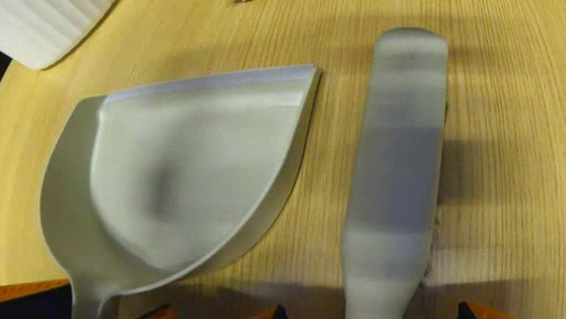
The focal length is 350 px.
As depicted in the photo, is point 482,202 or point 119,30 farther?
point 119,30

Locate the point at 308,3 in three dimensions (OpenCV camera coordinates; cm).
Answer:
(1.4, -13.3, 23.3)

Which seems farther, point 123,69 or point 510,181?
point 123,69

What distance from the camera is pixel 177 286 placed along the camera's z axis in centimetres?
18.5

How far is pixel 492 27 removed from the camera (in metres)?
0.177

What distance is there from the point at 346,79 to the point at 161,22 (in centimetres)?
20.0

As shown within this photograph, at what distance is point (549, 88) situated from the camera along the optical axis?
151 mm

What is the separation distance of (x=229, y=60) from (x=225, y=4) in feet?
0.250

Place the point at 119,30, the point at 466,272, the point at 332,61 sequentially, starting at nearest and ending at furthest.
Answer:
1. the point at 466,272
2. the point at 332,61
3. the point at 119,30

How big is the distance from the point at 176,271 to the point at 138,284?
0.028 metres

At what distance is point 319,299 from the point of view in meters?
0.158

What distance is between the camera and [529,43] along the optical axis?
0.164 metres

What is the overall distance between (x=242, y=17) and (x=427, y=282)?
245 mm

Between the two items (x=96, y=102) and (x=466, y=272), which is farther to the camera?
(x=96, y=102)

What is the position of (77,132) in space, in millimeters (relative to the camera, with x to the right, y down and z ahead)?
(-158, -22, 223)

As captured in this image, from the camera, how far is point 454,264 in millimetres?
141

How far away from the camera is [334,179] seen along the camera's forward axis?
17.8 centimetres

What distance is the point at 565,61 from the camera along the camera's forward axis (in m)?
0.151

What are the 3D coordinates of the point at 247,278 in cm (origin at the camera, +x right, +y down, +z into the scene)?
(-2.2, 7.2, 17.4)

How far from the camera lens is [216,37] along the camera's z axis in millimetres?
248

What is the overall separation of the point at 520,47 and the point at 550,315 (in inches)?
7.18

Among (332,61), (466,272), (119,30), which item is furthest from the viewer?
(119,30)

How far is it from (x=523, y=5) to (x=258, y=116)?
0.674ft
